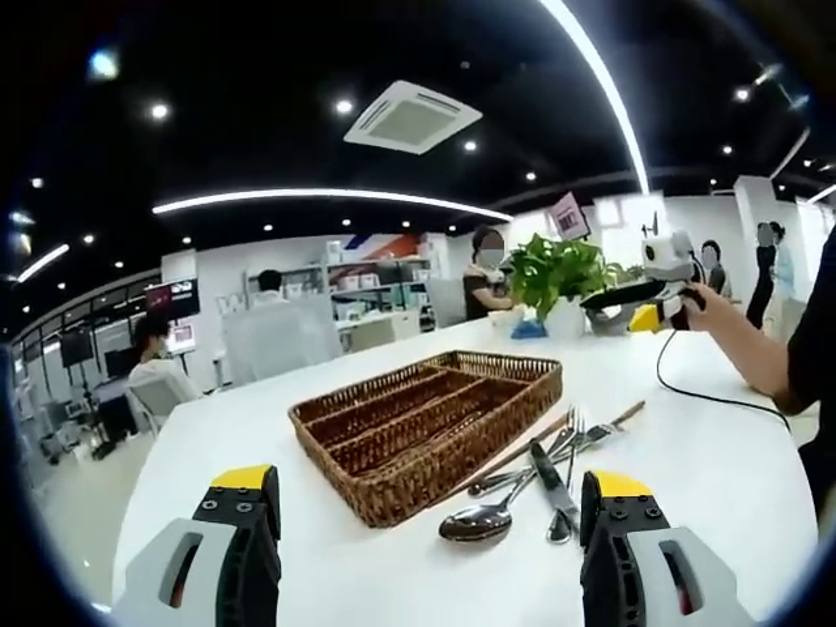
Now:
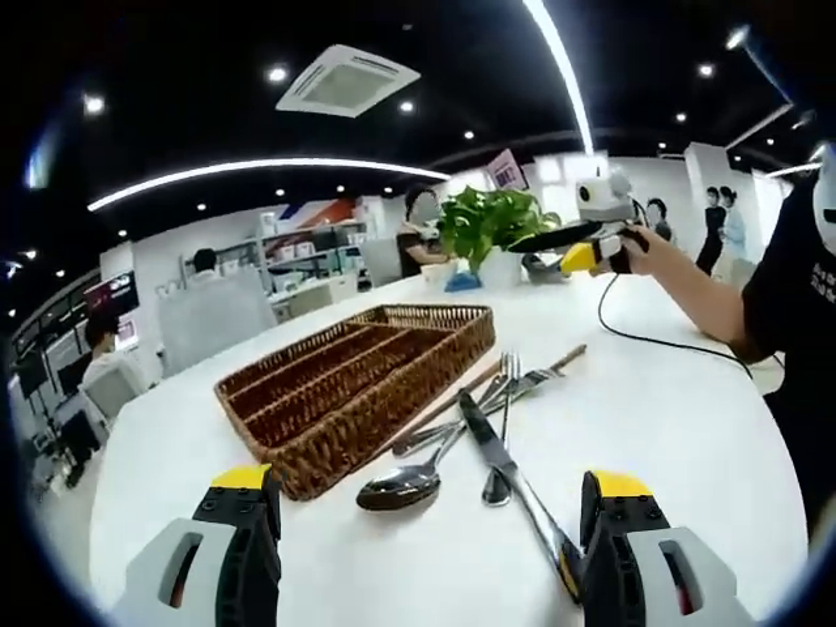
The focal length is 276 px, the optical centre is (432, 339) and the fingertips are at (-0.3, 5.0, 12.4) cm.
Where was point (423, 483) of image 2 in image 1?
[497, 521]
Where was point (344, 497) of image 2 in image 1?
[425, 527]
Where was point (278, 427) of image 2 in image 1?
[358, 458]
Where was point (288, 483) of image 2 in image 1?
[369, 511]
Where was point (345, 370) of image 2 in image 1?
[425, 412]
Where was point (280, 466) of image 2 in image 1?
[367, 495]
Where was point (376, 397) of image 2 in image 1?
[461, 443]
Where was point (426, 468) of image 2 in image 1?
[499, 507]
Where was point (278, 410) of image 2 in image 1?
[361, 444]
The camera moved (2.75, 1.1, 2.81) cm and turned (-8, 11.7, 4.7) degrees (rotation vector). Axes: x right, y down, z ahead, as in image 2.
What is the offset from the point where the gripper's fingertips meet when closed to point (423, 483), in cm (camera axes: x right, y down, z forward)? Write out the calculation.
In image 1: (497, 521)
Lens distortion: too large to triangulate
Estimated depth ≈ 15.8 cm
Right of the camera ≈ -0.6 cm
Down from the camera ≈ 9.1 cm
Offset = (right, down, depth) − fingertips = (-0.6, 9.1, 15.8) − (-0.3, 5.0, 12.4) = (-0.3, 4.1, 3.4) cm
If I closed now, would that point be between the fingertips? no
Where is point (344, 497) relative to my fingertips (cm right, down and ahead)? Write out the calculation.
In image 1: (425, 527)
Lens distortion: too large to triangulate
Estimated depth ≈ 17.0 cm
Right of the camera ≈ -6.5 cm
Down from the camera ≈ 11.4 cm
Offset = (right, down, depth) − fingertips = (-6.5, 11.4, 17.0) − (-0.3, 5.0, 12.4) = (-6.2, 6.4, 4.6) cm
If I closed now, would that point be between the fingertips? no
